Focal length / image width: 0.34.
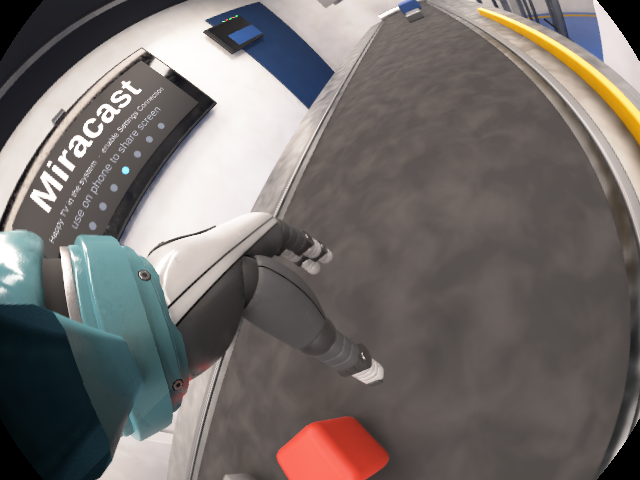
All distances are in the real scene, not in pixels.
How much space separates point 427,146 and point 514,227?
6.42 inches

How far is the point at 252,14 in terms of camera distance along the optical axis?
2264mm

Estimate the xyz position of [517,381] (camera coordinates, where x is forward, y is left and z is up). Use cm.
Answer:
(8.5, -13.5, -9.7)

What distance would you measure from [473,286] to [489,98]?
27.7cm

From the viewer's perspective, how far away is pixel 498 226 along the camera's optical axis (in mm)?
148

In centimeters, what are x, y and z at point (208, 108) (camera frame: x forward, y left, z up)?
(188.2, 120.6, 142.3)

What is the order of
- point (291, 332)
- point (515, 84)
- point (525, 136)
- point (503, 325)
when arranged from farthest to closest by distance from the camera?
point (515, 84)
point (525, 136)
point (503, 325)
point (291, 332)

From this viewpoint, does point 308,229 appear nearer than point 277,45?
Yes

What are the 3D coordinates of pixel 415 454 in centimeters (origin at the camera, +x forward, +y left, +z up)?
(9.9, -7.3, -16.3)

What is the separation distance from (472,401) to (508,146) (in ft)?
0.81

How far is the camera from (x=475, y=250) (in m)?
0.16

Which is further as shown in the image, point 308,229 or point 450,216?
point 308,229

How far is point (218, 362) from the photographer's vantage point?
0.32 m

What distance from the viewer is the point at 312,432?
11.1cm

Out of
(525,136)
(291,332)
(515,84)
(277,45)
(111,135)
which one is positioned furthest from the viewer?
(277,45)

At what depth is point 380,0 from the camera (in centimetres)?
207.5

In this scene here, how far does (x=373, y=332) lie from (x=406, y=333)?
0.107 ft

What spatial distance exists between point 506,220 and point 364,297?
156 millimetres

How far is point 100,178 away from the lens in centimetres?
113.9

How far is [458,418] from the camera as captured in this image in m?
0.10

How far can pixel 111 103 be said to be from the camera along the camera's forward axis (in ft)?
3.62

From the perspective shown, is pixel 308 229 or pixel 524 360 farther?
pixel 308 229

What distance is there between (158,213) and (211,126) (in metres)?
1.12
